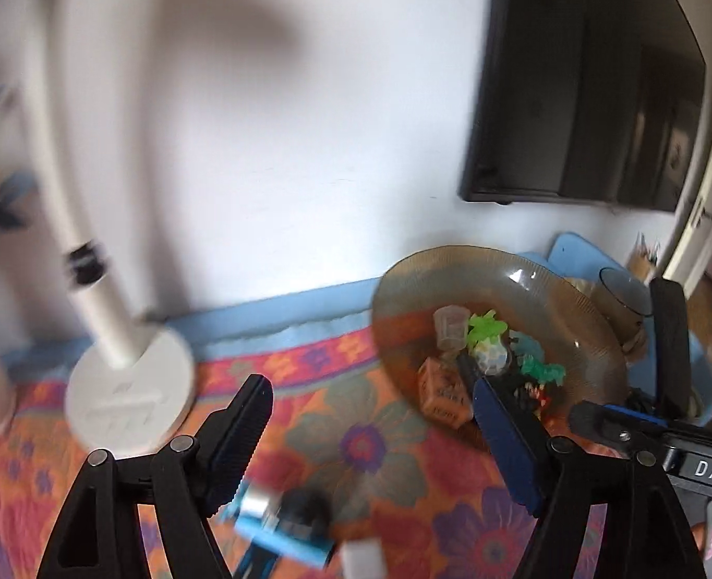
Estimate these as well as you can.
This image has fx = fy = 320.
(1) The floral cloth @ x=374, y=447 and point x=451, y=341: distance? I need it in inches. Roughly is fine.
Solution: ~5 inches
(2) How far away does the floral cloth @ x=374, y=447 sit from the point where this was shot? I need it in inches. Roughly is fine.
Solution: ~9 inches
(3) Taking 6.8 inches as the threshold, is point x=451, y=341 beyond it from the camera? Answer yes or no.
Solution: yes
